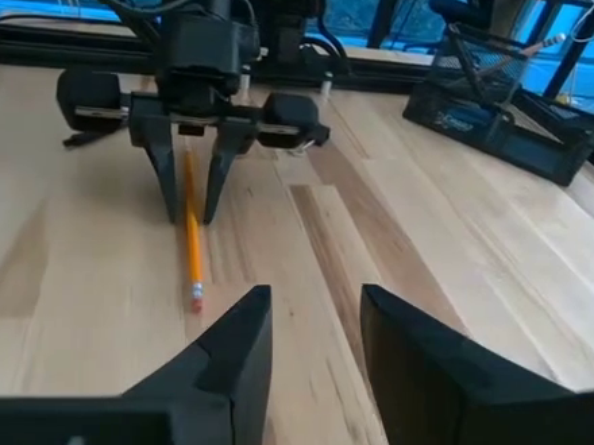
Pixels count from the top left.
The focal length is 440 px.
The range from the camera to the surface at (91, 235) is 29.7 cm.
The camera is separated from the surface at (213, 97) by 31.0 cm.
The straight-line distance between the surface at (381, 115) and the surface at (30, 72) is 40.0 cm.
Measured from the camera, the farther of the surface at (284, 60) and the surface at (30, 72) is the surface at (284, 60).
